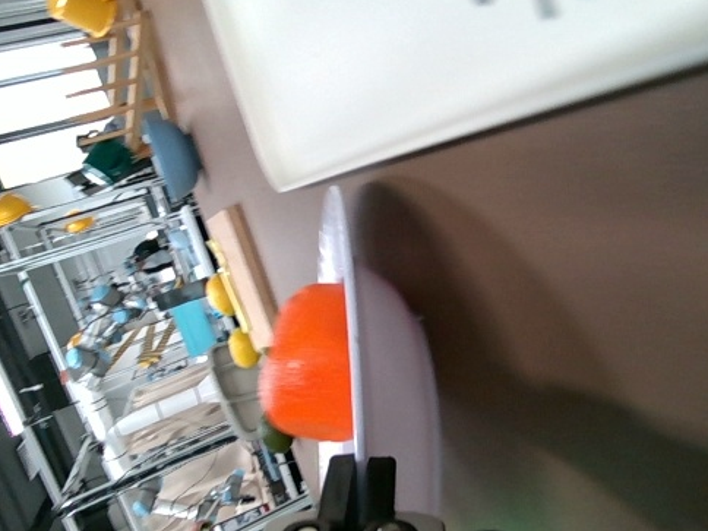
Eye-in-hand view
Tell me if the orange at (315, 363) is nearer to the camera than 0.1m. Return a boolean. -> False
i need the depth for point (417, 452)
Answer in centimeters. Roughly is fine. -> 17cm
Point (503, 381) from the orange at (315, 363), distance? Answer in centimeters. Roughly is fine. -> 7cm
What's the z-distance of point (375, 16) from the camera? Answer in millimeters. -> 190mm
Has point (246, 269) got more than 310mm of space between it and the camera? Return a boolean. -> True
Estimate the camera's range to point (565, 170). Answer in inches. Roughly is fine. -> 5in
